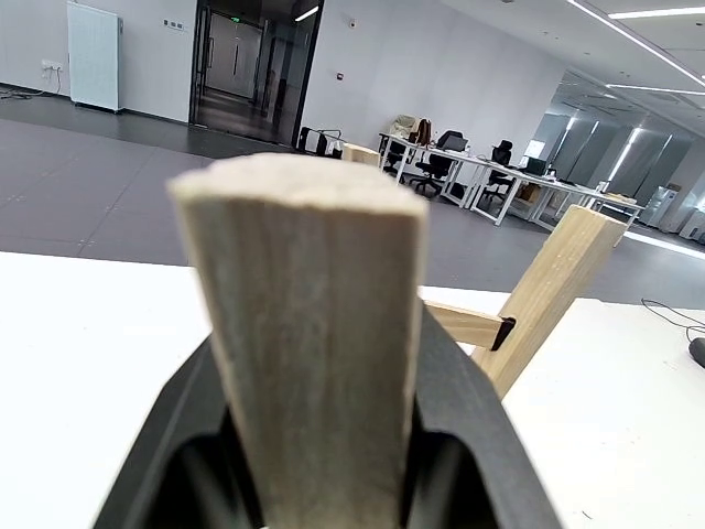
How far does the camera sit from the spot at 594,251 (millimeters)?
177
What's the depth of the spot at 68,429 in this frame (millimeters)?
233
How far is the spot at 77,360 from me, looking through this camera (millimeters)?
286
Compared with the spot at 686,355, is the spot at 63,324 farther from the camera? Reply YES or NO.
NO
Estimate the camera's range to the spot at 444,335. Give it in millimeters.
70
